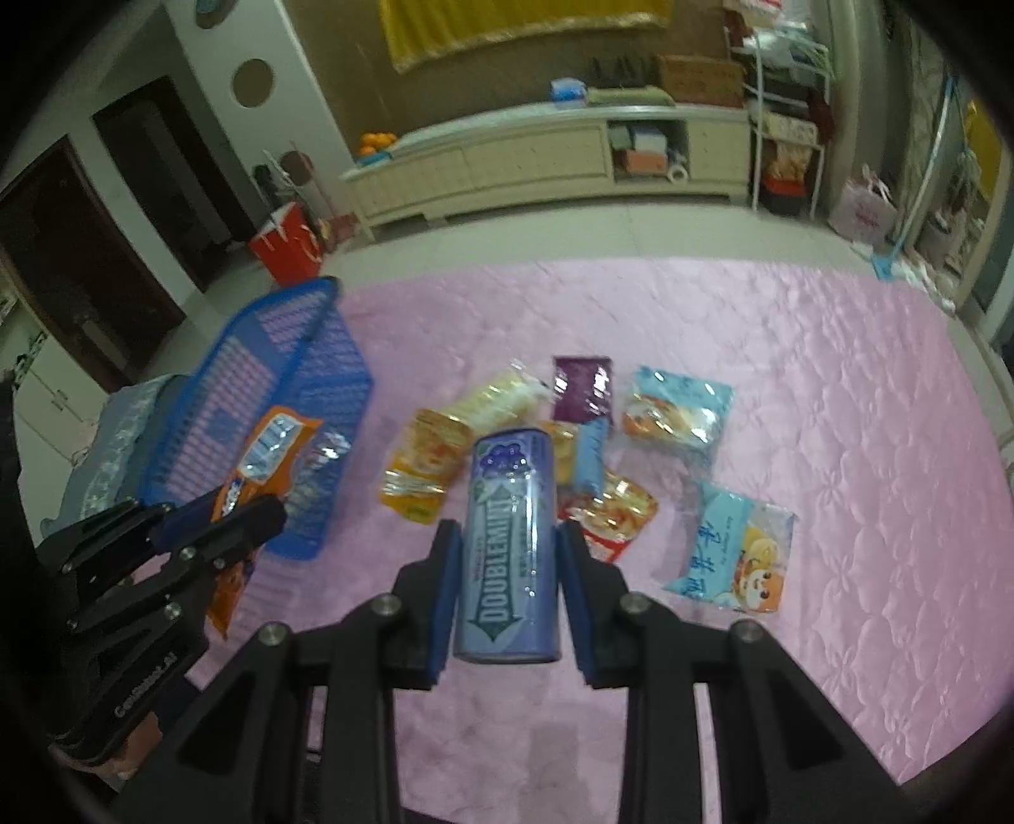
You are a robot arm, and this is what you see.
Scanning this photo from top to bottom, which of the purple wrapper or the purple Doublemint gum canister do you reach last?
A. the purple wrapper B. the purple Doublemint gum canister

B

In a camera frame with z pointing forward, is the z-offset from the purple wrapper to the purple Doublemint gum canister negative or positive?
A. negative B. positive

A

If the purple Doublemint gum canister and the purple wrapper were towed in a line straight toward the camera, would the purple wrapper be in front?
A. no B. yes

A

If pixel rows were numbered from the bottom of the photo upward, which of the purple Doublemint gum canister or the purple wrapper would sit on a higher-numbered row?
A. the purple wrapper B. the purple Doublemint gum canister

A

